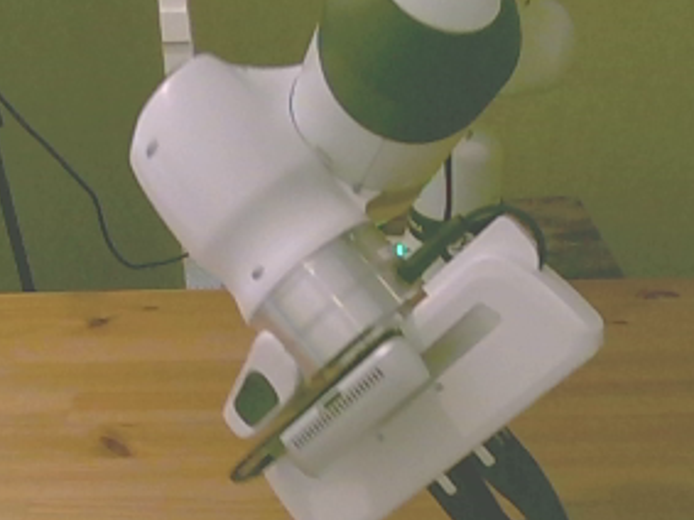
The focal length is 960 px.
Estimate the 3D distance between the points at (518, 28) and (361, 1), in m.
0.076
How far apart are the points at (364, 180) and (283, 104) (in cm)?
6.1
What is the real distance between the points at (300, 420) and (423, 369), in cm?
7.3
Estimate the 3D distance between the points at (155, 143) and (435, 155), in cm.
14.4
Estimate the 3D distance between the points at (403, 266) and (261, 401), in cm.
10.4
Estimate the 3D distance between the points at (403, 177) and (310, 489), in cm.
17.6
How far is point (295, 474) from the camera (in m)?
0.529
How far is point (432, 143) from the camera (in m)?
0.483
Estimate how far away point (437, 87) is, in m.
0.439
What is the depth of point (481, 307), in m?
0.459
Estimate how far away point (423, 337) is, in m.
0.474
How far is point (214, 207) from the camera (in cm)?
47.8
